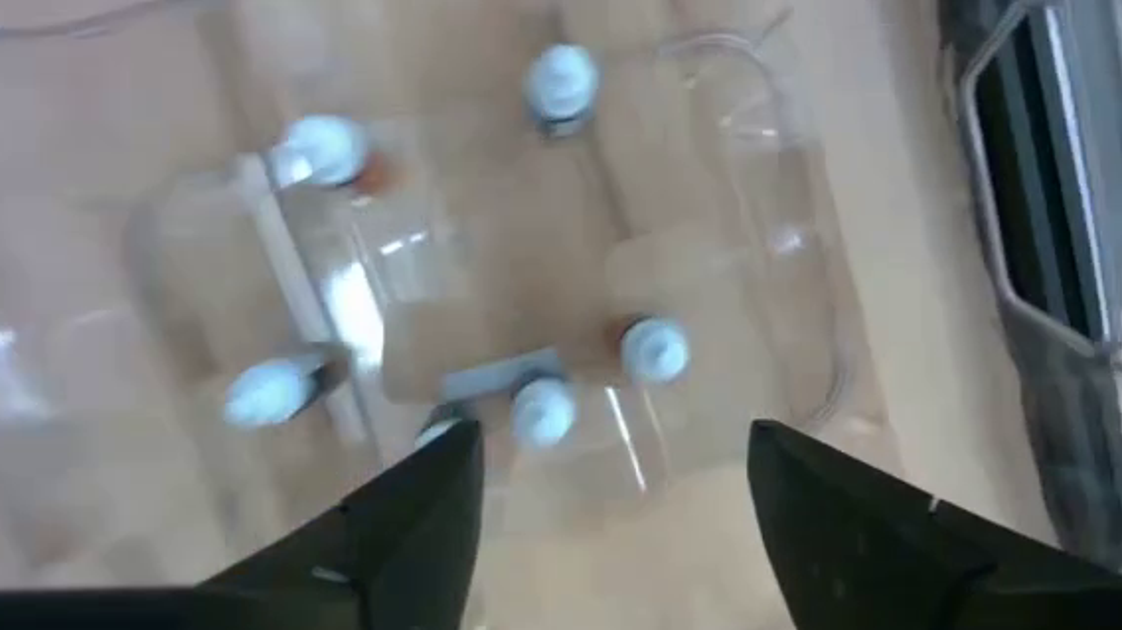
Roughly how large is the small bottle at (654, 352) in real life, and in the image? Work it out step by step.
Actual span ≈ 1.9 cm
Opposite edges: (654, 318), (654, 382)
Span in the image = 382 - 318 = 64 px
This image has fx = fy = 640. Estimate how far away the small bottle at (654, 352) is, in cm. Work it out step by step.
Depth = focal length · actual span / span in the image = 640 · 1.9 / 64 = 19.0 cm
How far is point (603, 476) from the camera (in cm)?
23.1
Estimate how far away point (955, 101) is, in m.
0.225
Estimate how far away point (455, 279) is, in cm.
21.9
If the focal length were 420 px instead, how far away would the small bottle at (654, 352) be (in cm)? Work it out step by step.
Depth = focal length · actual span / span in the image = 420 · 1.9 / 64 = 12.5 cm
